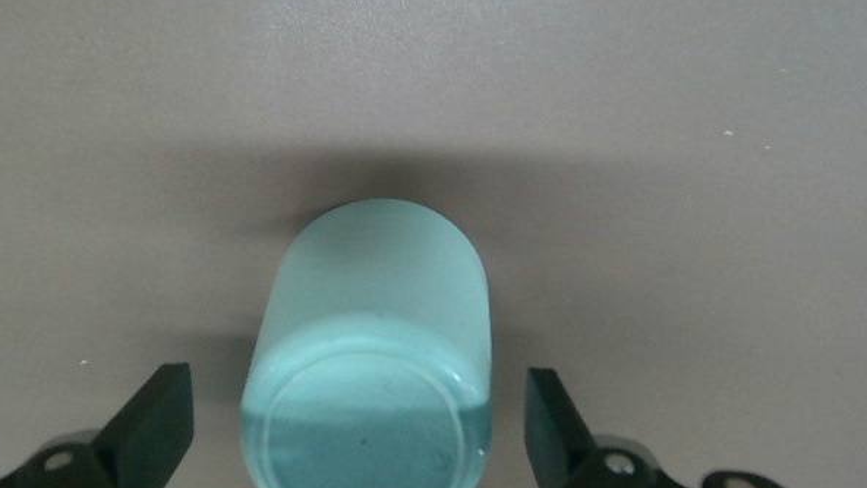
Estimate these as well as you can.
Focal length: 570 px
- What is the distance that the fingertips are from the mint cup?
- 0.048 meters
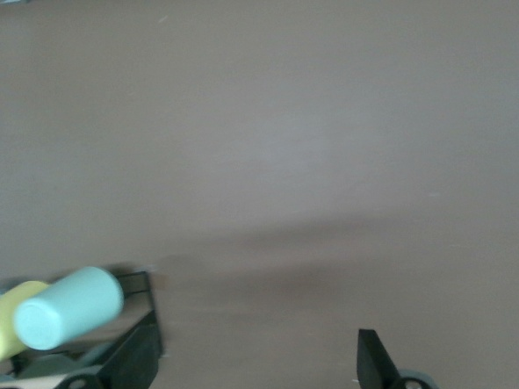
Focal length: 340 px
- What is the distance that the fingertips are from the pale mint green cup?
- 0.307 meters
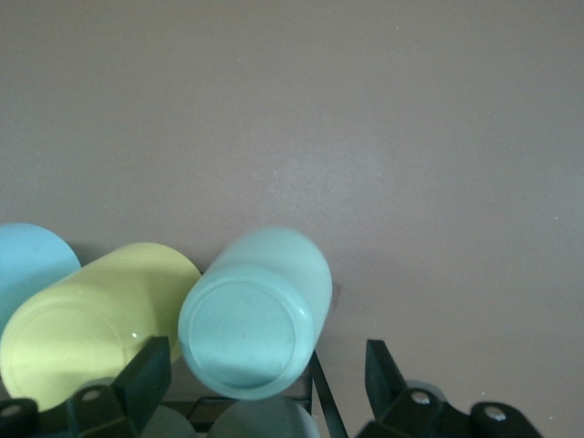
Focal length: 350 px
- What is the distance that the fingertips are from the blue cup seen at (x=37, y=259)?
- 0.135 meters
